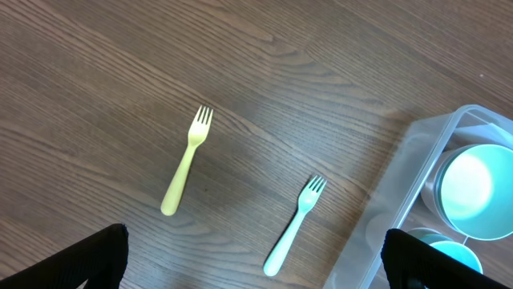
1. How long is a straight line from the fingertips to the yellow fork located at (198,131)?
Around 28.5 cm
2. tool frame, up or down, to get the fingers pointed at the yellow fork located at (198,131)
Down
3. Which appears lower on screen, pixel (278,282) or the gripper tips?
Pixel (278,282)
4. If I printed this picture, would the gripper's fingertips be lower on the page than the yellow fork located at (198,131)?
Yes
